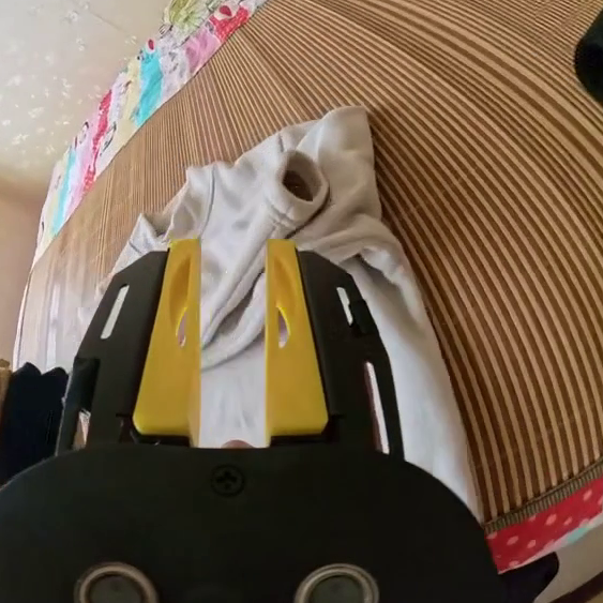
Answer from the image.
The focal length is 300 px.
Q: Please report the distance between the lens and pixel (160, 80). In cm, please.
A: 67.7 centimetres
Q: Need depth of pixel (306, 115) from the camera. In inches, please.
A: 12.7 inches
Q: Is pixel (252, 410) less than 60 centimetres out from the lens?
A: yes
